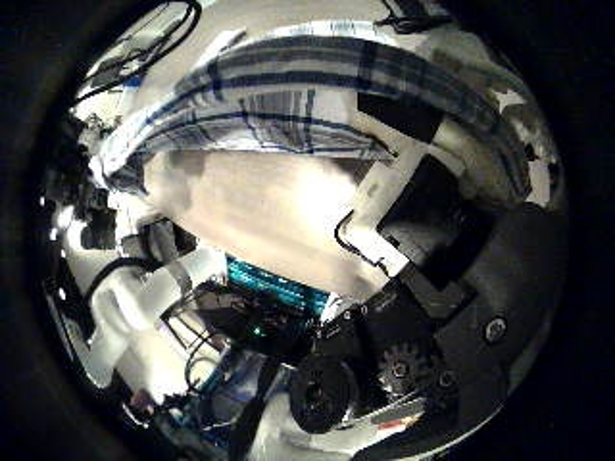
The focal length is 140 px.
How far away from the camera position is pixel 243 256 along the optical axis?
0.892 ft

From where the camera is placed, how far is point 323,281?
0.235 meters

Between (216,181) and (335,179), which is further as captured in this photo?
(216,181)

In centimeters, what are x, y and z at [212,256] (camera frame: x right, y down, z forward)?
(-26.9, 8.9, 38.7)

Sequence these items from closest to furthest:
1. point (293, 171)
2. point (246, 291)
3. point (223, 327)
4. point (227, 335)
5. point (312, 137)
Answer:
point (312, 137)
point (293, 171)
point (227, 335)
point (223, 327)
point (246, 291)

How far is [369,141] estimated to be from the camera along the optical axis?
14.3 cm

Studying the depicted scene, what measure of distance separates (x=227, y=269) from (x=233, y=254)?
0.188 m

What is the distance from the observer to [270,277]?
0.386m

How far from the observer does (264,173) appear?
20.8 centimetres

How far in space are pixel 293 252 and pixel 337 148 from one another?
0.544 ft

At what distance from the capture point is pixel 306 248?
8.87 inches

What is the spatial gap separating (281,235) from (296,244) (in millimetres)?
29

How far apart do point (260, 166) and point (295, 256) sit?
0.503 feet

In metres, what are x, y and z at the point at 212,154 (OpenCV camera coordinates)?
(-0.167, -0.134, 0.225)

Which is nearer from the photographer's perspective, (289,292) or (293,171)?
(293,171)

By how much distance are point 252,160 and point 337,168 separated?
12.9cm

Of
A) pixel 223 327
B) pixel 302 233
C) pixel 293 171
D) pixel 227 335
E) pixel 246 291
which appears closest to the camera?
pixel 293 171

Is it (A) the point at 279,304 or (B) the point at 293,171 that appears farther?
(A) the point at 279,304

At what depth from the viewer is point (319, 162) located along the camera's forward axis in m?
0.181

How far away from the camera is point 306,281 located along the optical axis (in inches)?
9.63

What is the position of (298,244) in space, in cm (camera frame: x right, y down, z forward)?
(-0.5, 2.9, 22.7)

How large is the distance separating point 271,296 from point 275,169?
1.174ft

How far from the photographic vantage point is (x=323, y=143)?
16.5 cm
